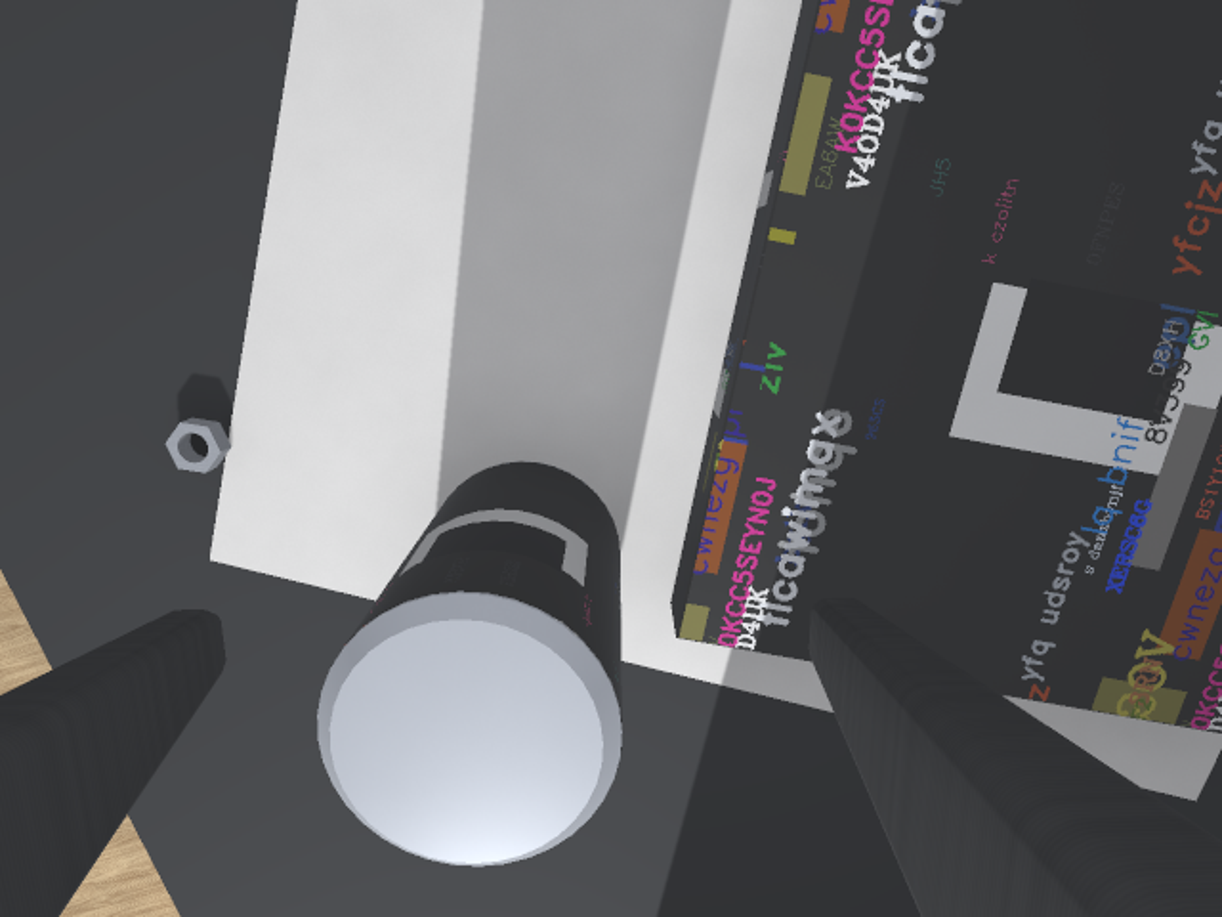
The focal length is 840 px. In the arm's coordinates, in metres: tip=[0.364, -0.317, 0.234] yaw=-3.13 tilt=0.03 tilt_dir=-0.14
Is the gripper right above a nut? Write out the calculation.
Nut: pixel (186, 451)
Spot straight below the gripper: (578, 405)
Gap right in the image: about -0.132 m
Gap up in the image: about -0.014 m
Image right, in the arm's axes = (cos(yaw), sin(yaw)) = (cos(-3.13), sin(-3.13)) = (-1.000, -0.012)
Image up, in the arm's axes = (-sin(yaw), cos(yaw)) = (0.012, -1.000)
Move = gap right * image right + gap up * image up = -0.132 * (-1.000, -0.012) + (-0.014) * (0.012, -1.000) = (0.132, 0.016) m
Goal = tip + move = (0.364, -0.317) + (0.132, 0.016) = (0.496, -0.301) m
Length of the move = sqrt(0.132^2 + 0.016^2) = 0.133 m
Lined up (within 0.02 m)? 0.133 >= 0.02, so no
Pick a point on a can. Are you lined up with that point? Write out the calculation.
Can: pixel (485, 675)
Spot straight below the gripper: (578, 405)
Gap right in the image: about -0.013 m
Gap up in the image: about -0.035 m
Image right, in the arm's axes = (cos(yaw), sin(yaw)) = (cos(-3.13), sin(-3.13)) = (-1.000, -0.012)
Image up, in the arm's axes = (-sin(yaw), cos(yaw)) = (0.012, -1.000)
Move = gap right * image right + gap up * image up = -0.013 * (-1.000, -0.012) + (-0.035) * (0.012, -1.000) = (0.013, 0.035) m
Goal = tip + move = (0.364, -0.317) + (0.013, 0.035) = (0.377, -0.282) m
Length of the move = sqrt(0.013^2 + 0.035^2) = 0.037 m
Lined up (within 0.02 m)? 0.037 >= 0.02, so no
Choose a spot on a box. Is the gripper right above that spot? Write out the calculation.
Box: pixel (984, 352)
Spot straight below the gripper: (578, 405)
Gap right in the image: about 0.122 m
Gap up in the image: about 0.021 m
Image right, in the arm's axes = (cos(yaw), sin(yaw)) = (cos(-3.13), sin(-3.13)) = (-1.000, -0.012)
Image up, in the arm's axes = (-sin(yaw), cos(yaw)) = (0.012, -1.000)
Move = gap right * image right + gap up * image up = 0.122 * (-1.000, -0.012) + 0.021 * (0.012, -1.000) = (-0.122, -0.022) m
Goal = tip + move = (0.364, -0.317) + (-0.122, -0.022) = (0.242, -0.339) m
Length of the move = sqrt((-0.122)^2 + (-0.022)^2) = 0.124 m
Lined up (within 0.02 m)? 0.124 >= 0.02, so no
